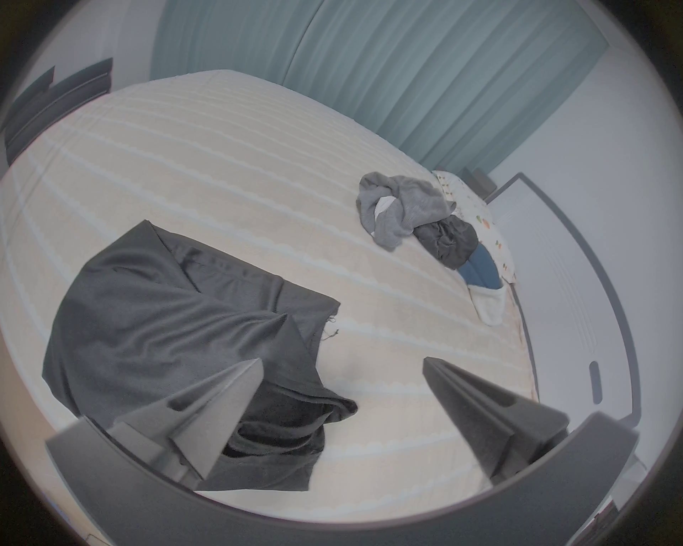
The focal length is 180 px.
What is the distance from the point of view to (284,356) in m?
0.17

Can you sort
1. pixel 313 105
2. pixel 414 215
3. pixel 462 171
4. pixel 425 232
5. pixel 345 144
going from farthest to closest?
pixel 462 171 → pixel 313 105 → pixel 345 144 → pixel 425 232 → pixel 414 215

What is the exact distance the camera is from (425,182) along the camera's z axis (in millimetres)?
358

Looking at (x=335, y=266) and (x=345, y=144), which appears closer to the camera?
(x=335, y=266)

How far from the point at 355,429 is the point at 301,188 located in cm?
38.1

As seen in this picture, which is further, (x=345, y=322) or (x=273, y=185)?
(x=273, y=185)

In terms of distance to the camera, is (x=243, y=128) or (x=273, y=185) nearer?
(x=273, y=185)

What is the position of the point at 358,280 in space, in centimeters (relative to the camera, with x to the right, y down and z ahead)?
(2.8, 1.0, 28.2)

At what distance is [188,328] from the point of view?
0.14 meters

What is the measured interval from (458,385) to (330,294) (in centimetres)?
19.5

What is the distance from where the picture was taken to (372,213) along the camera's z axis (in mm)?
354

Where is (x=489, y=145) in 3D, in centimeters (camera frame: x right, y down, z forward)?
(113.9, -97.9, 98.9)

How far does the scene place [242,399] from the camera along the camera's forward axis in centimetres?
6.7

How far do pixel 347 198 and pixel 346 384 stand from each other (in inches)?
13.60

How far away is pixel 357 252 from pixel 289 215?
0.13 metres

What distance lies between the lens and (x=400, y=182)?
1.331ft

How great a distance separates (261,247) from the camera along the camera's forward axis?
231 mm

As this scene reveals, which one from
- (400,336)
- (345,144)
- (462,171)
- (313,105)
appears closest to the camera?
(400,336)

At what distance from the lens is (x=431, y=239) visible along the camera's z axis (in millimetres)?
424

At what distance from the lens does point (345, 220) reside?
337mm

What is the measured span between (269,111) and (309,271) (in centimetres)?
61.2

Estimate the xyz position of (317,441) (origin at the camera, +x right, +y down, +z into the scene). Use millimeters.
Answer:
(-22, 162, 141)

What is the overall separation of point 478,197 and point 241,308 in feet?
4.39
